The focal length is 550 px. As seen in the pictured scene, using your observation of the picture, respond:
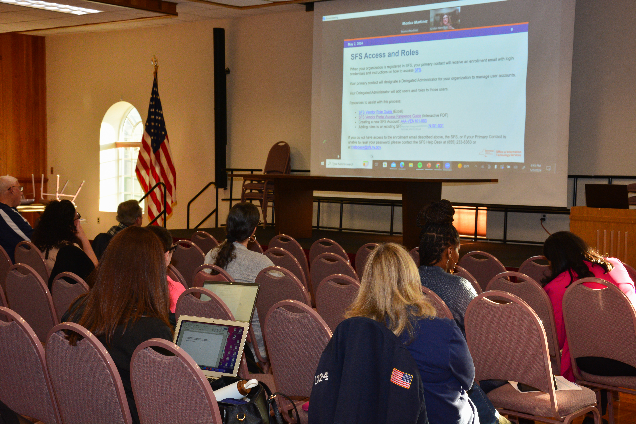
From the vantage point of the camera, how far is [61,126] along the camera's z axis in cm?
1159

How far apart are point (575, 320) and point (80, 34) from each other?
37.2 feet

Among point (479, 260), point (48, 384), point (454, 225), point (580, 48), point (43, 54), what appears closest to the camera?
point (48, 384)

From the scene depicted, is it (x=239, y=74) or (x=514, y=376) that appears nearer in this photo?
(x=514, y=376)

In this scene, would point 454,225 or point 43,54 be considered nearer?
point 454,225

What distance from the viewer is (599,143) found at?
260 inches

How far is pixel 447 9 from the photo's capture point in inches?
264

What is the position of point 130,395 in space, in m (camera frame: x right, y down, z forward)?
(-0.59, 0.58, 1.73)

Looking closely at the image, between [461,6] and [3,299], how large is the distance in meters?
5.82

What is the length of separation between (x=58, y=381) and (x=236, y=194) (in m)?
7.99

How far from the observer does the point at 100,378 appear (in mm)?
1559

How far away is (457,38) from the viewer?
21.7 feet

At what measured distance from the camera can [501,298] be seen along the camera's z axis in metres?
2.15

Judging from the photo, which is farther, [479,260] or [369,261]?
[479,260]

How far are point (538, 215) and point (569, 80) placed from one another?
1.80m

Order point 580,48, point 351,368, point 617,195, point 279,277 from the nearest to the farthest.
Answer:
point 351,368, point 279,277, point 617,195, point 580,48

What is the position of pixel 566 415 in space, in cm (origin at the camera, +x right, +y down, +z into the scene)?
(91, 75, 201)

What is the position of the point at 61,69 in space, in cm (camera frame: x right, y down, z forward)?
(-539, -300, 1151)

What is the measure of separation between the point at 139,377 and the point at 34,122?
38.5 feet

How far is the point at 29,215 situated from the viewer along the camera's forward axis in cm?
1088

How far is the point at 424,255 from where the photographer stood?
2355mm

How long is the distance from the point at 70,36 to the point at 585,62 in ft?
31.9

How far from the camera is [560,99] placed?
20.1 ft
